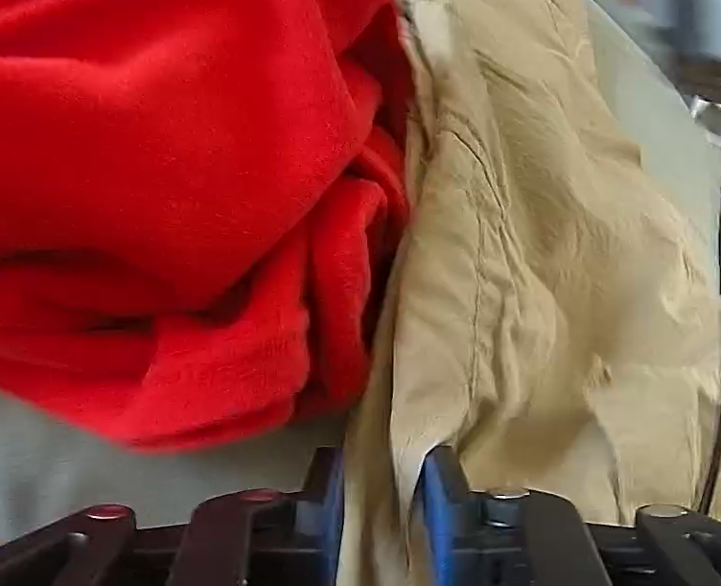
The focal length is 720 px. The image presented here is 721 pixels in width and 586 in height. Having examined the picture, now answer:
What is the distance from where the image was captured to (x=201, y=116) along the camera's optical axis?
13.6 centimetres

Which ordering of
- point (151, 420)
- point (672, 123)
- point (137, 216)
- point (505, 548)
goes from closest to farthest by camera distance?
point (505, 548)
point (137, 216)
point (151, 420)
point (672, 123)

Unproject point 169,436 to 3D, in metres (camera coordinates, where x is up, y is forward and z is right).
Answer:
(-0.031, 0.149, -0.042)

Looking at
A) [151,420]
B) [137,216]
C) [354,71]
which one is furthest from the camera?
[354,71]

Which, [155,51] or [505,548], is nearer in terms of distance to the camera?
[505,548]

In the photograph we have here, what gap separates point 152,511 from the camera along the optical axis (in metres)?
0.184

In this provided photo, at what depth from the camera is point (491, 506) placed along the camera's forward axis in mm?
104

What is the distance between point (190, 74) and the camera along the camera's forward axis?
0.439 ft

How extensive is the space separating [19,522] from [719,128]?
0.703 meters

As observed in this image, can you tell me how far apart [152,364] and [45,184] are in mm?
49

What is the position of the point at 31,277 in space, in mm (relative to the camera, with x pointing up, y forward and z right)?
(3, 132, -66)

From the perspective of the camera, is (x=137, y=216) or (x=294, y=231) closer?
(x=137, y=216)

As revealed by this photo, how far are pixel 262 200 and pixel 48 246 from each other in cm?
4.5

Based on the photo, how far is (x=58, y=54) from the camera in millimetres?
115

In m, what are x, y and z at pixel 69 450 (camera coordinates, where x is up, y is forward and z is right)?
(-0.042, 0.177, -0.078)

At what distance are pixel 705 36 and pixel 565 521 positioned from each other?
0.423ft

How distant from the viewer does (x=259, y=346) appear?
5.83 inches

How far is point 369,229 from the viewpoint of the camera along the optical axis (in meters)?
0.179

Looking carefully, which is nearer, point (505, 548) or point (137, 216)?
point (505, 548)

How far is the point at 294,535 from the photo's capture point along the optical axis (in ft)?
0.320

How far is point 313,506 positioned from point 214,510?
16 mm

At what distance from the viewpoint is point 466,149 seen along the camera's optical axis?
8.28 inches

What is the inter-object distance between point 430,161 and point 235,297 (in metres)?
0.081
